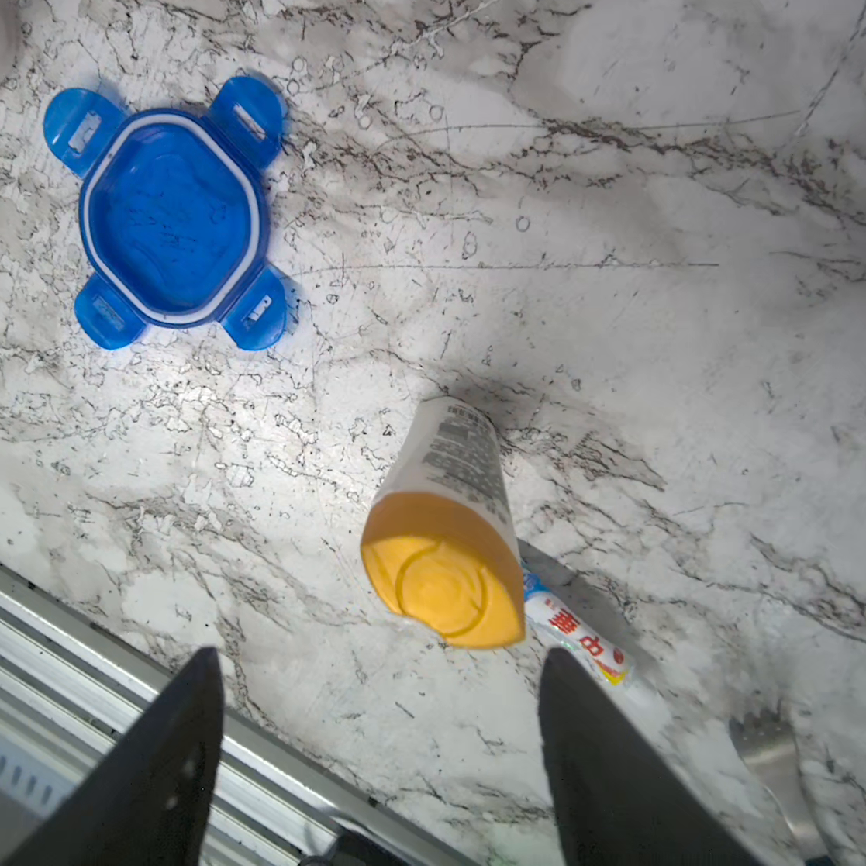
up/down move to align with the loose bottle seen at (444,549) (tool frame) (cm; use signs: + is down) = -0.6
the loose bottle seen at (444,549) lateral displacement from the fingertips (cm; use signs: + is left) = -1.2
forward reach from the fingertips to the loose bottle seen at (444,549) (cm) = 2.6
